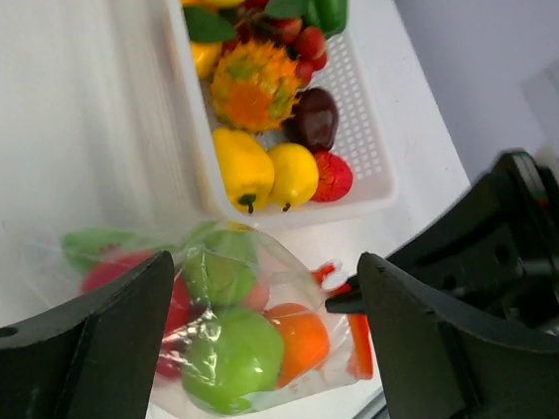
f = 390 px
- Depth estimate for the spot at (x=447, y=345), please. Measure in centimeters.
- Roughly 7.9 cm.
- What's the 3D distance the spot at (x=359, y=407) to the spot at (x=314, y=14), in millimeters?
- Roughly 499 mm.
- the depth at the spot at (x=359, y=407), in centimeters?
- Roughly 49.1 cm.
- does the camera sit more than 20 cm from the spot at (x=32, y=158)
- Yes.
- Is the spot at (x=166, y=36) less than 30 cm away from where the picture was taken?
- No.
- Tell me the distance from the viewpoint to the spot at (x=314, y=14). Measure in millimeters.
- Roughly 481 mm.
